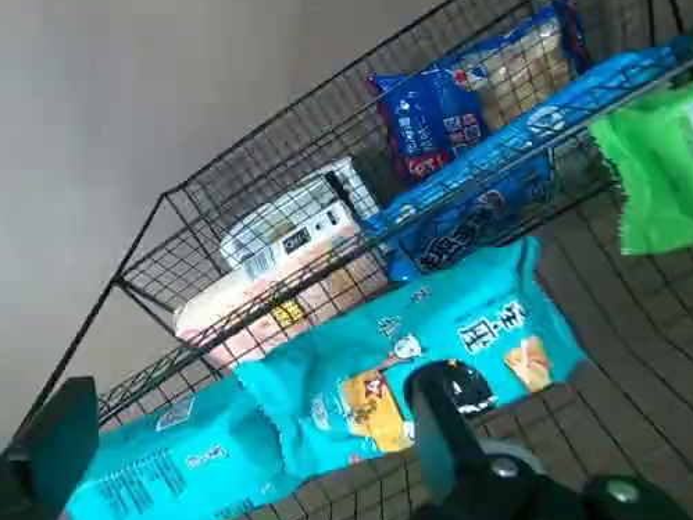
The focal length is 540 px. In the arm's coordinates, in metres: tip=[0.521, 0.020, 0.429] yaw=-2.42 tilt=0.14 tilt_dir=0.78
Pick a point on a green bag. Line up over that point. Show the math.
Green bag: pixel (677, 157)
Where the gripper would land: (323, 233)
Error right in the image: about 0.128 m
Error up in the image: about 0.062 m
Image right, in the arm's axes = (cos(yaw), sin(yaw)) = (cos(-2.42), sin(-2.42)) = (-0.751, -0.661)
Image up, in the arm's axes = (-sin(yaw), cos(yaw)) = (0.661, -0.751)
Move = error right * image right + error up * image up = 0.128 * (-0.751, -0.661) + 0.062 * (0.661, -0.751) = (-0.055, -0.131) m
New position = tip + move = (0.521, 0.020) + (-0.055, -0.131) = (0.466, -0.111) m
Distance to move = sqrt((-0.055)^2 + (-0.131)^2) = 0.142 m
Lined up to begin with (within 0.02 m)? 0.142 >= 0.02, so no
